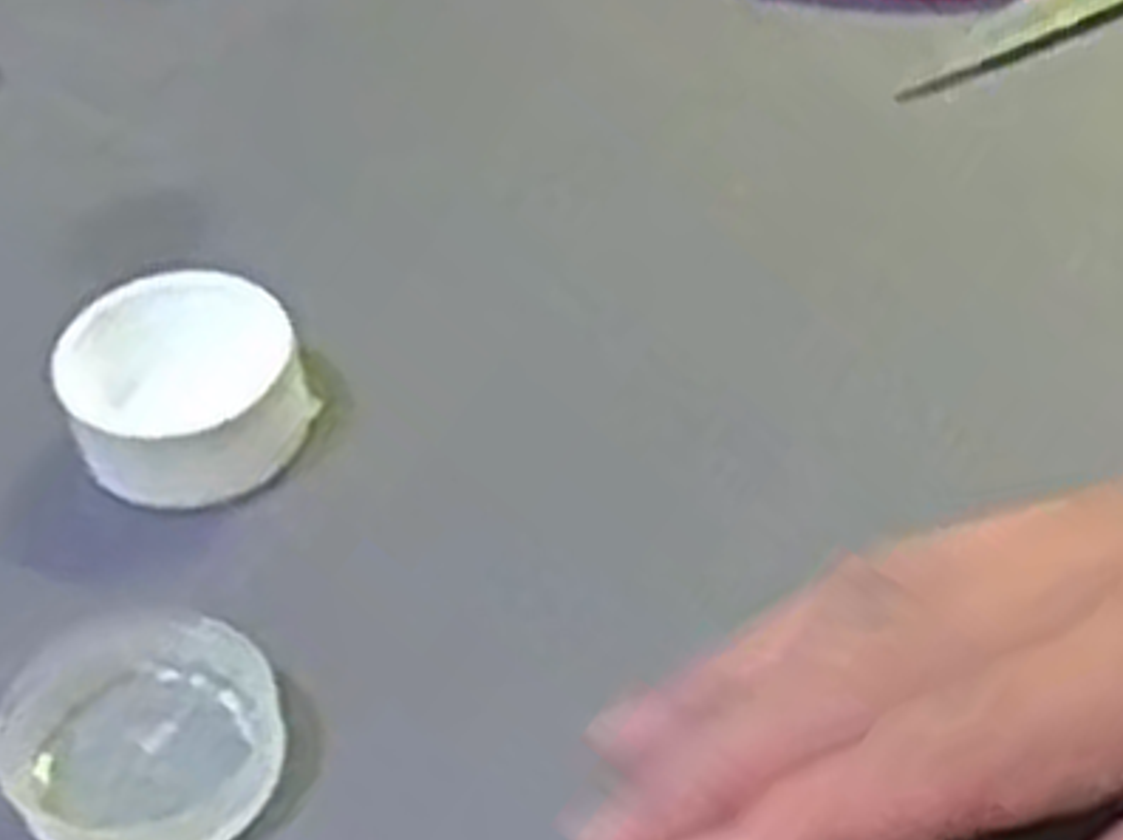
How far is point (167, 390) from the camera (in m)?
0.359
